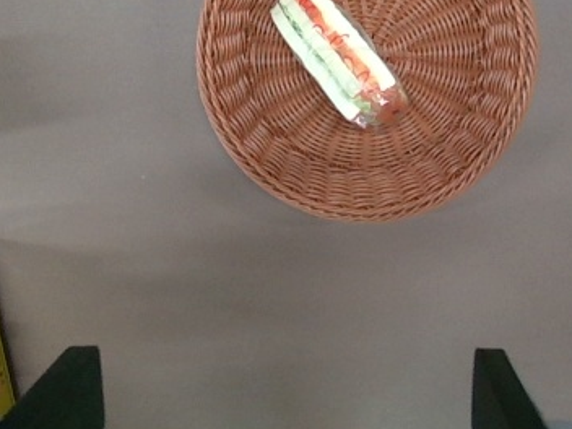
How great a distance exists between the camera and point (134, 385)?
0.708m

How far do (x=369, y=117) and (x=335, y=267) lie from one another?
220mm

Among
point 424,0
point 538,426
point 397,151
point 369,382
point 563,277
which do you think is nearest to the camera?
point 538,426

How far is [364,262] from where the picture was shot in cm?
64.6

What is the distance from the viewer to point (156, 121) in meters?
0.616

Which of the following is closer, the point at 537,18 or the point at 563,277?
the point at 537,18

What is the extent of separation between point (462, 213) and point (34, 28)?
0.448 meters

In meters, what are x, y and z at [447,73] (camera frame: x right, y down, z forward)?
(0.150, -0.130, 0.566)

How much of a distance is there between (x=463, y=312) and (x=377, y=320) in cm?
9.0

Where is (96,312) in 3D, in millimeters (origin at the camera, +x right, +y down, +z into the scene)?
(-195, 101, 684)

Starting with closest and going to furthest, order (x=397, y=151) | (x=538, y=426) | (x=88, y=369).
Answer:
1. (x=538, y=426)
2. (x=88, y=369)
3. (x=397, y=151)

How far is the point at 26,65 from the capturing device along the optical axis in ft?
1.997

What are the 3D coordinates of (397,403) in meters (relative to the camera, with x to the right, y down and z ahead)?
(0.122, 0.204, 0.694)

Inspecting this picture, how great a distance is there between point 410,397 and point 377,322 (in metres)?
0.096

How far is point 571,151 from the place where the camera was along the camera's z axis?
59.5 centimetres

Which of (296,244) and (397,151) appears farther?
(296,244)

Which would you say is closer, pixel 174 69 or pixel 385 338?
pixel 174 69

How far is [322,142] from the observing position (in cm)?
59.6

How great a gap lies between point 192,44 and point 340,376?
0.376 meters

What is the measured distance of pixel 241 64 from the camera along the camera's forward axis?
573mm

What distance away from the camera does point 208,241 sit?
2.135 ft

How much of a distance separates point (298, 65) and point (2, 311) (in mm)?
403

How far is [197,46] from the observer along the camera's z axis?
1.760 feet
